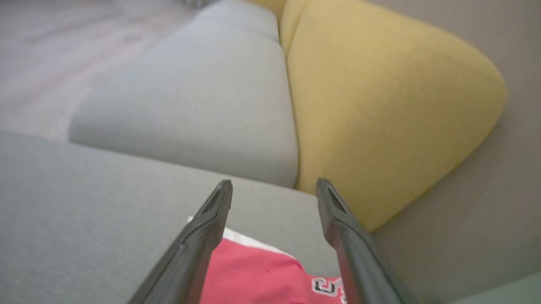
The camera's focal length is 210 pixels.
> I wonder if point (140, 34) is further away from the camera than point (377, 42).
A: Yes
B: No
A
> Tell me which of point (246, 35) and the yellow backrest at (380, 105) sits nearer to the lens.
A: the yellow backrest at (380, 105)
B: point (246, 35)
A
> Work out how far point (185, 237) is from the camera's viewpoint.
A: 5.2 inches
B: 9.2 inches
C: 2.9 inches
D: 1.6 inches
C
